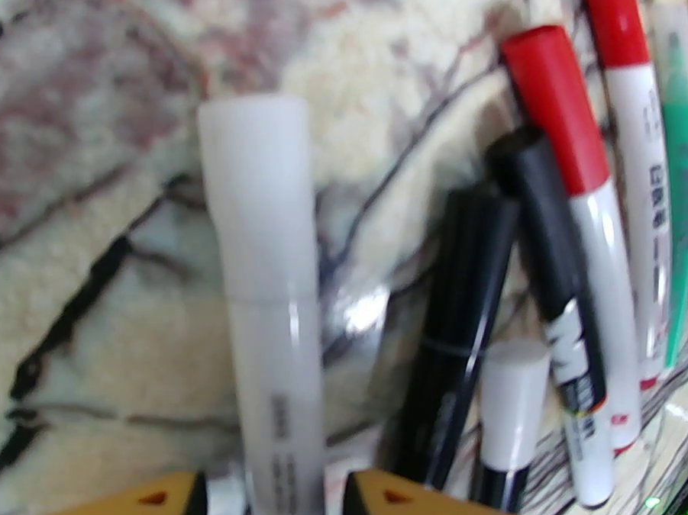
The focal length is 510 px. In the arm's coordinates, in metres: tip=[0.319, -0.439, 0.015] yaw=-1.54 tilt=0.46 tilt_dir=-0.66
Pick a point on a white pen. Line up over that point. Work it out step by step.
White pen: pixel (283, 413)
Spot straight below the gripper: (250, 474)
Error right in the image ≈ 0.003 m
Error up in the image ≈ 0.018 m
Image right, in the arm's axes = (cos(yaw), sin(yaw)) = (cos(-1.54), sin(-1.54)) = (0.031, -1.000)
Image up, in the arm's axes = (-sin(yaw), cos(yaw)) = (1.000, 0.031)
Move = error right × image right + error up × image up = 0.003 × (0.031, -1.000) + 0.018 × (1.000, 0.031) = (0.018, -0.002) m
Goal = tip + move = (0.319, -0.439) + (0.018, -0.002) = (0.337, -0.441) m
Distance to move = √(0.018² + (-0.002)²) = 0.018 m
Lined up before moving (within 0.02 m)? 0.018 < 0.02, so yes
